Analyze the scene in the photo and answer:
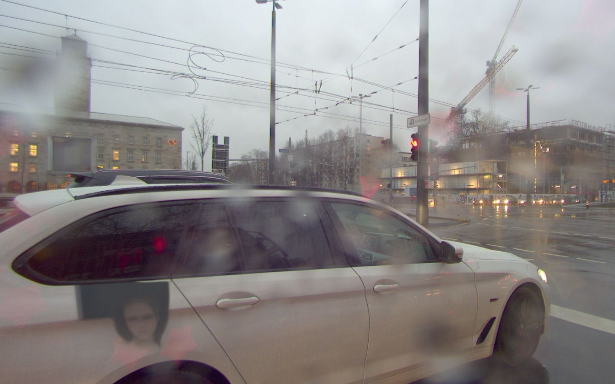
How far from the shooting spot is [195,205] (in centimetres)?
205

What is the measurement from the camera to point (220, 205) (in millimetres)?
2103

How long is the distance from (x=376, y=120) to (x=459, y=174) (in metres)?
69.5

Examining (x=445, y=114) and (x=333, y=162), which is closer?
(x=445, y=114)

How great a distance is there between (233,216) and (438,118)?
535 inches

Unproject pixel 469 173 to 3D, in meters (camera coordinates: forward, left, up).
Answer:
(75.71, -33.61, 3.67)

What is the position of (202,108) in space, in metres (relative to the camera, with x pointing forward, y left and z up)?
(22.05, 6.31, 4.86)

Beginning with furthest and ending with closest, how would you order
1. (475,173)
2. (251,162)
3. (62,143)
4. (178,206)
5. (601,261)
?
(475,173) → (62,143) → (601,261) → (251,162) → (178,206)

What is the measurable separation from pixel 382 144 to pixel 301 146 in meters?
8.98

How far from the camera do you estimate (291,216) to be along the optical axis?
7.74 ft

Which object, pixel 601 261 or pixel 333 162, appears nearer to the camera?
pixel 601 261

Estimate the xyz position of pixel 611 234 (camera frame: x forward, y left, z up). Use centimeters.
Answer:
(1131, -942, -128)

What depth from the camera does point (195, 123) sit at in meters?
21.8

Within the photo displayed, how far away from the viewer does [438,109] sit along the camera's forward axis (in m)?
14.1

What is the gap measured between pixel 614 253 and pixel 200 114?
20.1 meters

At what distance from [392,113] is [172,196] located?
14.1 metres

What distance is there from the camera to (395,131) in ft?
49.4

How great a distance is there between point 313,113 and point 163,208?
2177 centimetres

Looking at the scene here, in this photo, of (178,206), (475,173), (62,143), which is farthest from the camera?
(475,173)

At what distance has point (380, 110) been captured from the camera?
14948 mm

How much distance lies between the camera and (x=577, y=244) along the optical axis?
31.1 ft

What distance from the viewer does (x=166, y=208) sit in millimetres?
1942
